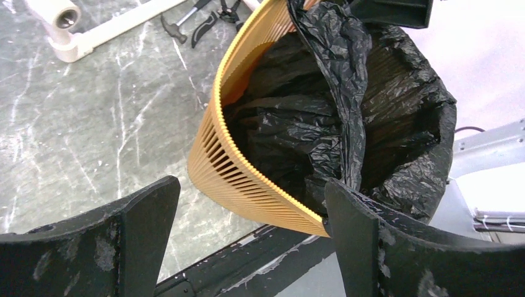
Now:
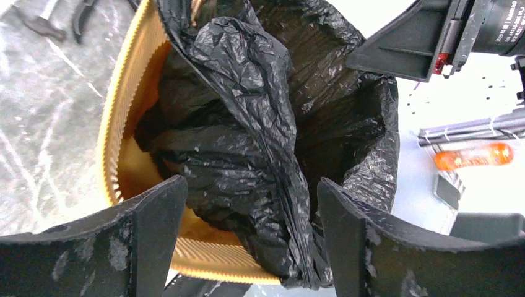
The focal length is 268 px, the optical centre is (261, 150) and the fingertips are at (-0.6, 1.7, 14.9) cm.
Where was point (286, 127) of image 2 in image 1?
[359, 81]
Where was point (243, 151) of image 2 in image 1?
[315, 110]
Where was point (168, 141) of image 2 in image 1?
[252, 103]
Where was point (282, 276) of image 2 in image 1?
[323, 215]
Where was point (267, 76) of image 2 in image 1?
[352, 44]
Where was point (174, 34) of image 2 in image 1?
[293, 8]
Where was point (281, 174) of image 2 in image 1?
[347, 120]
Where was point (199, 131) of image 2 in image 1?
[280, 97]
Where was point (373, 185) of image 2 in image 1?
[420, 183]
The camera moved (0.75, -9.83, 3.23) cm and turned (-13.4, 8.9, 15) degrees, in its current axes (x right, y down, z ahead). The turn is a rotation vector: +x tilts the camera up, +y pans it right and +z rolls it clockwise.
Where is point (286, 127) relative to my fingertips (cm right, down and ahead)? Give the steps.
Same point in image 1: (359, 81)
Lens distortion: small
With the camera's turn undone = (359, 81) rotated by (13.4, -8.9, -15) degrees = (291, -7)
Disparity in y = -7 - 127 = -134 px
Pixels from centre = -7 - 150 = -157 px
Depth = (focal length * move down - pixels from centre * move ahead) / disparity = (268 * (-9.83) - (-157) * 3.23) / (-134) = (-2634.44 - (-507.11)) / (-134) = -2127.33 / (-134) = 15.9 cm
Right of the camera = (x - centre x) * depth / focal length = (286 - 261) * 15.9 / 268 = 1.5 cm
Down from the camera = (y - centre y) * depth / focal length = (127 - 150) * 15.9 / 268 = -1.4 cm
Offset = (right, down, depth) - fingertips = (1.5, -1.4, 15.9) - (-0.6, 1.7, 14.9) = (2.1, -3.1, 1.0) cm
Between the fingers? no
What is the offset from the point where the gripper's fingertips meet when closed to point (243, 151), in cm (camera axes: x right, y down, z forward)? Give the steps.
Same point in image 1: (315, 110)
Lens distortion: small
With the camera's turn undone = (315, 110) rotated by (13.4, -8.9, -15) degrees = (254, 36)
Disparity in y = 36 - 151 = -115 px
Pixels from centre = 36 - 150 = -114 px
Depth = (focal length * move down - pixels from centre * move ahead) / disparity = (268 * (-9.83) - (-114) * 3.23) / (-115) = (-2634.44 - (-368.22)) / (-115) = -2266.22 / (-115) = 19.7 cm
Right of the camera = (x - centre x) * depth / focal length = (243 - 261) * 19.7 / 268 = -1.3 cm
Down from the camera = (y - centre y) * depth / focal length = (151 - 150) * 19.7 / 268 = 0.1 cm
Offset = (right, down, depth) - fingertips = (-1.3, 0.1, 19.7) - (-0.6, 1.7, 14.9) = (-0.7, -1.6, 4.8) cm
Between the fingers? no
